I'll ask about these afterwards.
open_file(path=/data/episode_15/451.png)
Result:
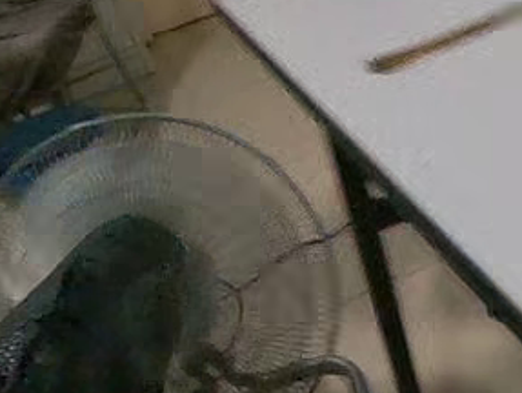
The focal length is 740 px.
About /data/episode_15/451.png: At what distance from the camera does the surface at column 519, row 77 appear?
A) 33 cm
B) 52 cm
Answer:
A
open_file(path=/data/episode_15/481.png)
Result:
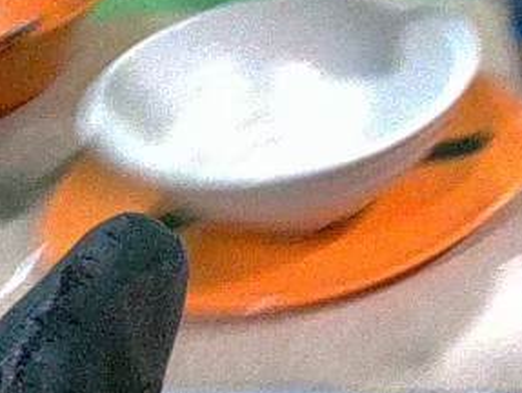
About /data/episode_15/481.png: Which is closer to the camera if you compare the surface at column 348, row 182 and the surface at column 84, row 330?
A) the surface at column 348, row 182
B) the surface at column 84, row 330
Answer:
B
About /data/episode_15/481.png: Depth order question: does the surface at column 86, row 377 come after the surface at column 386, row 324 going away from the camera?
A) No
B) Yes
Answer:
A
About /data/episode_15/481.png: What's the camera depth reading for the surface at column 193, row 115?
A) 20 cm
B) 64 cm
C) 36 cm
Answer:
C
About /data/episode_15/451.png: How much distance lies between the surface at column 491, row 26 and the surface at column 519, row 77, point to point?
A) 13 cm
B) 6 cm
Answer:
B
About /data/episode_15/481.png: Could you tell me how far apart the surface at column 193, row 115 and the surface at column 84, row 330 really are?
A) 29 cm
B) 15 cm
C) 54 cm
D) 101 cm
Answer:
A
